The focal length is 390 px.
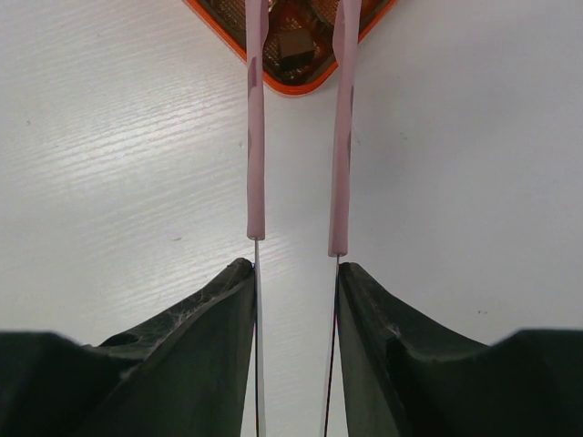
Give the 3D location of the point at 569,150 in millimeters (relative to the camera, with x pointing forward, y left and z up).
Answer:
(295, -215, 52)

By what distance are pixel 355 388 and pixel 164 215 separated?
228 mm

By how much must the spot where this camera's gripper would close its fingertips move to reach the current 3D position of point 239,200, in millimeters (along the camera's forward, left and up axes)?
(142, 40, 31)

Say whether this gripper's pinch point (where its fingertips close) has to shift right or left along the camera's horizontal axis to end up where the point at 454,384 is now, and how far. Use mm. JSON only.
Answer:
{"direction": "right", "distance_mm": 17}

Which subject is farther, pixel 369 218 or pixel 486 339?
pixel 486 339

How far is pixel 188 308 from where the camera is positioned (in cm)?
9.2

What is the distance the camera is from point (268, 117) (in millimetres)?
278

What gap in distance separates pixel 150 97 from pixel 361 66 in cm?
14.7

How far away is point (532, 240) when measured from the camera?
313 millimetres

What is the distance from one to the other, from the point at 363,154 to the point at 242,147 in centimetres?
8.8

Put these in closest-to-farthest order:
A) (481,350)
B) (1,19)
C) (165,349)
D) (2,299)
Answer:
(481,350) → (165,349) → (1,19) → (2,299)

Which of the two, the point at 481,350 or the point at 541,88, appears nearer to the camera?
the point at 481,350

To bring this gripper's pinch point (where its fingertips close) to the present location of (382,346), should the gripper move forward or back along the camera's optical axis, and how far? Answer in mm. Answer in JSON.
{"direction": "back", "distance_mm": 82}

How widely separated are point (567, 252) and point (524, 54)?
0.539 ft

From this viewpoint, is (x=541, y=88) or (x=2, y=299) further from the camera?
(x=2, y=299)

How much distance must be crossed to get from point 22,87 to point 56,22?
0.163 ft

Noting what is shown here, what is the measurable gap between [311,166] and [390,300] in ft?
0.653

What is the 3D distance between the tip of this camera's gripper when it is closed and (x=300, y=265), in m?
0.159

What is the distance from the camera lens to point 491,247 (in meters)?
0.312

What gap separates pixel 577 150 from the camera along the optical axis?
0.967ft

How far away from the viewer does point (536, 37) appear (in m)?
0.272

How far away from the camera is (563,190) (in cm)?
30.3

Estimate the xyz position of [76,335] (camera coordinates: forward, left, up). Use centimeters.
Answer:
(31.3, 17.0, -9.2)

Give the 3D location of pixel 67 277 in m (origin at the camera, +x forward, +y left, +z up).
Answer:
(0.300, 0.169, -0.044)

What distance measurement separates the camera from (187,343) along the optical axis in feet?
0.225

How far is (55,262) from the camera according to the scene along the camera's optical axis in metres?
0.297

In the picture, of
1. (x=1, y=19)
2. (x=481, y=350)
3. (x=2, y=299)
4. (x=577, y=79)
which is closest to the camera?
(x=481, y=350)
